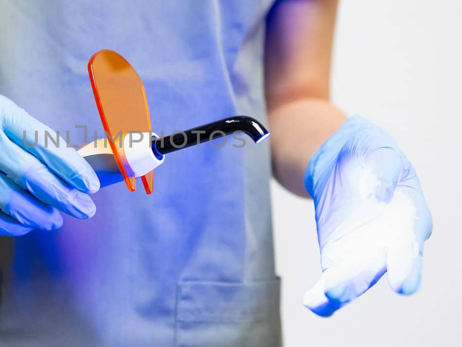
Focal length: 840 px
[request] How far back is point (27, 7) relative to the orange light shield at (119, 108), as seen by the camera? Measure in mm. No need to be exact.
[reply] 100 mm.
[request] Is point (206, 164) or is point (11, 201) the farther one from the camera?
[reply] Point (206, 164).
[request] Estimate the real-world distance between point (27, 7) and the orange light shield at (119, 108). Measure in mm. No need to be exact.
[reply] 143 mm.
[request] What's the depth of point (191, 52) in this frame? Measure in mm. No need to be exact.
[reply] 625 mm.
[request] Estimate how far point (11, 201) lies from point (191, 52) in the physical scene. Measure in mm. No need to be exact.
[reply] 182 mm.
